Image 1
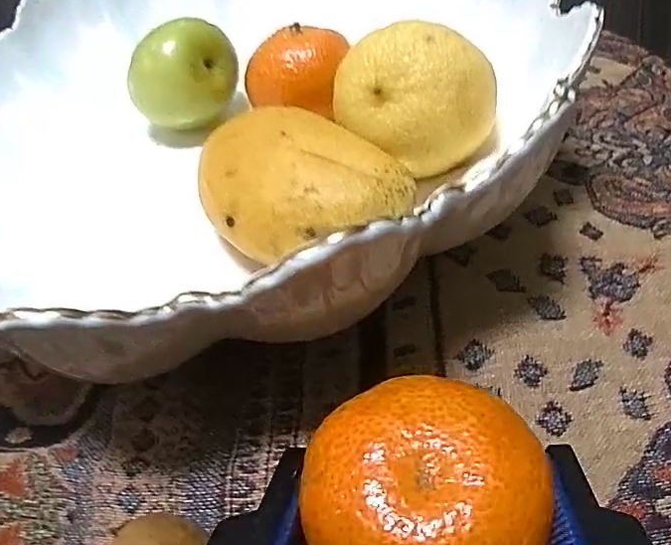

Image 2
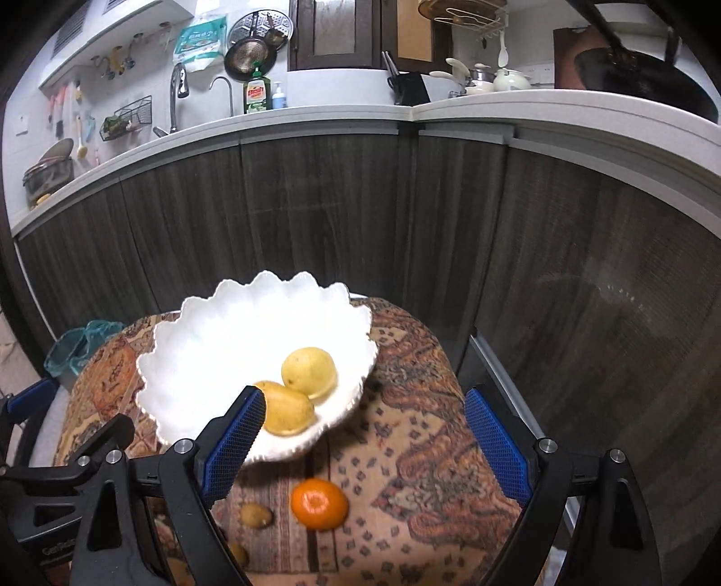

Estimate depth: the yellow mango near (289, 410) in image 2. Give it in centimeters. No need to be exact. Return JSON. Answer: {"estimate_cm": 24}
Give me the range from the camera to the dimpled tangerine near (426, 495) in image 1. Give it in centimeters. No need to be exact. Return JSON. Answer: {"estimate_cm": 9}
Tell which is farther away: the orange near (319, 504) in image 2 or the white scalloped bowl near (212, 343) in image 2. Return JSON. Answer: {"estimate": "white scalloped bowl"}
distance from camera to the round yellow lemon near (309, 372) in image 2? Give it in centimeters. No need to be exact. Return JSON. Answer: {"estimate_cm": 26}
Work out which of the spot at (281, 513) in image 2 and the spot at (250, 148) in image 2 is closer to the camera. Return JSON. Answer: {"estimate": "spot at (281, 513) in image 2"}
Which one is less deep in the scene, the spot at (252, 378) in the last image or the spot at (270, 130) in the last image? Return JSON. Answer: {"estimate": "spot at (252, 378) in the last image"}
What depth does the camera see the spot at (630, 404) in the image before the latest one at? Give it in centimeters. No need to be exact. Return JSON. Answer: {"estimate_cm": 15}
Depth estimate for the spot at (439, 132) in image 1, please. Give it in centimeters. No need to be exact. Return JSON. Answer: {"estimate_cm": 18}
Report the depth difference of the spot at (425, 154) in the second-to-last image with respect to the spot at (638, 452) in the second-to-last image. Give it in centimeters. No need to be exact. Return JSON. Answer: {"estimate_cm": 5}
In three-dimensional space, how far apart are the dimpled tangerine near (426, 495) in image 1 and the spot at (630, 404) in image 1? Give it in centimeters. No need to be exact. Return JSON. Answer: {"estimate_cm": 9}
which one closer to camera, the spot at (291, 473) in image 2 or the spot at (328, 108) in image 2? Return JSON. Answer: {"estimate": "spot at (291, 473) in image 2"}
